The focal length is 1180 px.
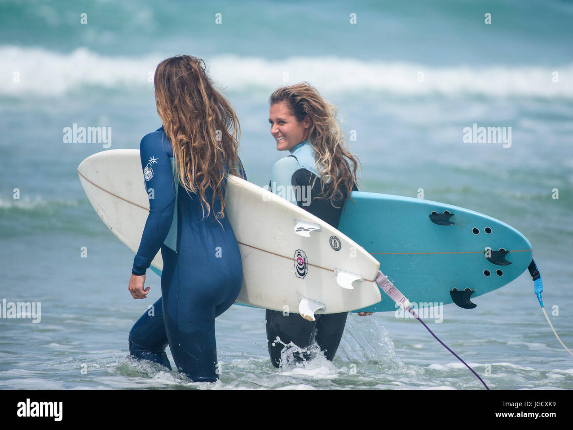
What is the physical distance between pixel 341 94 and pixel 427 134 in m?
4.39

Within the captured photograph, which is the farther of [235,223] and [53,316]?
[53,316]

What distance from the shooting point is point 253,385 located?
19.9 ft

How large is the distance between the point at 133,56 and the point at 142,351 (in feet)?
107

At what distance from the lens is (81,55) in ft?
121

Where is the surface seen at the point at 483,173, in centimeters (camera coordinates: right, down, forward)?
(500, -106, 3000)

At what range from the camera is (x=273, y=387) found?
20.0 ft

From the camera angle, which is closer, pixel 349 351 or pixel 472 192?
pixel 349 351

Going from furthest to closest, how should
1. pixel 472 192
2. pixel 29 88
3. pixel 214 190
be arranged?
pixel 29 88 > pixel 472 192 > pixel 214 190

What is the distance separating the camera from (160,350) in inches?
243

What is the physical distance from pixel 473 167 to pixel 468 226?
2378 centimetres

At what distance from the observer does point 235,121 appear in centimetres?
562

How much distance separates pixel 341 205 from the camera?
638cm

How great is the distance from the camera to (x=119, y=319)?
10.6 metres

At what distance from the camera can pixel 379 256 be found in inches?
282

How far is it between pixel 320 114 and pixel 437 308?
6.60 meters

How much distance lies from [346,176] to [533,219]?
18974 millimetres

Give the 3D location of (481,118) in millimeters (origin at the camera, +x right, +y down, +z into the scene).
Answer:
(5978, -2951, 36375)

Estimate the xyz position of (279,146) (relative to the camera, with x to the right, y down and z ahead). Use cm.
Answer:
(-3, -37, 636)

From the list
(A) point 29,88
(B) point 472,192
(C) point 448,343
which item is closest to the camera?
(C) point 448,343

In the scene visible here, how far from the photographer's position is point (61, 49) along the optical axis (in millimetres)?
36469

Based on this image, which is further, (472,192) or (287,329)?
(472,192)
